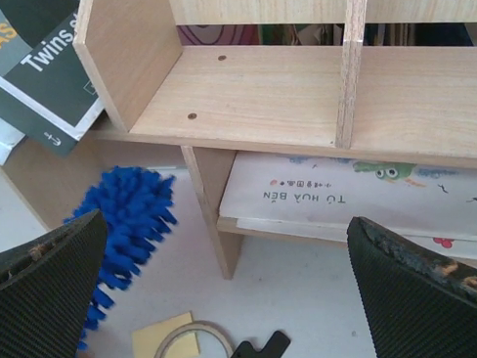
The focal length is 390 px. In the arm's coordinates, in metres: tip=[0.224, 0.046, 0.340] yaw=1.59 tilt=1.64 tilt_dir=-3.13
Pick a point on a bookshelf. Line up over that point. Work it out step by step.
Bookshelf: at (450, 107)
Going straight down, the gripper lands: below the image
Gap right in the image ≈ 0.164 m
Gap up in the image ≈ 0.162 m
Image right, in the arm's axes = (cos(yaw), sin(yaw)) = (cos(1.59), sin(1.59)) = (-0.019, 1.000)
Image up, in the arm's axes = (-sin(yaw), cos(yaw)) = (-1.000, -0.019)
Move = gap right × image right + gap up × image up = 0.164 × (-0.019, 1.000) + 0.162 × (-1.000, -0.019) = (-0.165, 0.161) m
Target = tip + move = (0.224, 0.046) + (-0.165, 0.161) = (0.059, 0.207) m
Length of the move = √((-0.165)² + 0.161²) = 0.231 m
Lined up already (within 0.02 m)? 0.231 ≥ 0.02, so no
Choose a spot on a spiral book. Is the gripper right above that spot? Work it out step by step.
Spiral book: at (304, 197)
Going straight down, the gripper lands: below the image
Gap right in the image ≈ 0.050 m
Gap up in the image ≈ 0.176 m
Image right, in the arm's axes = (cos(yaw), sin(yaw)) = (cos(1.59), sin(1.59)) = (-0.019, 1.000)
Image up, in the arm's axes = (-sin(yaw), cos(yaw)) = (-1.000, -0.019)
Move = gap right × image right + gap up × image up = 0.050 × (-0.019, 1.000) + 0.176 × (-1.000, -0.019) = (-0.177, 0.047) m
Target = tip + move = (0.224, 0.046) + (-0.177, 0.047) = (0.047, 0.093) m
Length of the move = √((-0.177)² + 0.047²) = 0.183 m
Lined up (within 0.02 m)? 0.183 ≥ 0.02, so no
